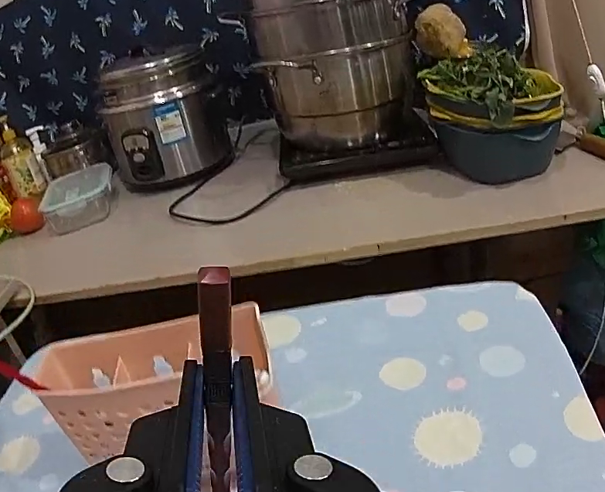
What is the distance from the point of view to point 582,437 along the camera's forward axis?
34.7 centimetres

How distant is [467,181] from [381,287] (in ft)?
0.732

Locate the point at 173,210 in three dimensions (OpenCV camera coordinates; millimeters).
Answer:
(-229, -65, 835)

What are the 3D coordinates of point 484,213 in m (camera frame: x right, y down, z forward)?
(0.260, -0.046, 0.648)

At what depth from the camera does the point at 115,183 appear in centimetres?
103.4

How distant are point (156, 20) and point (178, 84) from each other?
0.974 ft

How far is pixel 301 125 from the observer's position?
0.806 metres

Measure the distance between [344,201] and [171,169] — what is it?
1.152 ft

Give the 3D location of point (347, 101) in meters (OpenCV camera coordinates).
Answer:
(0.077, -0.230, 0.747)

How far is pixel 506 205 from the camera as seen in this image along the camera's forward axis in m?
0.656

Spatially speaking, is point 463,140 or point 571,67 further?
point 571,67

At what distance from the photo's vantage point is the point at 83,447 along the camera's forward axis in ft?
1.151

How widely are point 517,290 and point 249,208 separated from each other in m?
0.443

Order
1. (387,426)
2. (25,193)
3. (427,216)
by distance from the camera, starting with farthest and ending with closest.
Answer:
(25,193) → (427,216) → (387,426)

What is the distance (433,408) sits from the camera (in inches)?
16.42

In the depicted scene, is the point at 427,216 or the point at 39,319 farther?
the point at 39,319

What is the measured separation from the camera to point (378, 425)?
1.356 ft

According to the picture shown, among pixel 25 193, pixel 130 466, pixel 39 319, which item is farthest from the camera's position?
pixel 25 193

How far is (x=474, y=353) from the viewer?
1.535ft

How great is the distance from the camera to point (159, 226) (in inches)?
31.13

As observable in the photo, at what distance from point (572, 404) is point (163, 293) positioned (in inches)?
22.66

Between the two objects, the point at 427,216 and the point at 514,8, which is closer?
the point at 427,216

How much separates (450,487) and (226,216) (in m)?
0.555
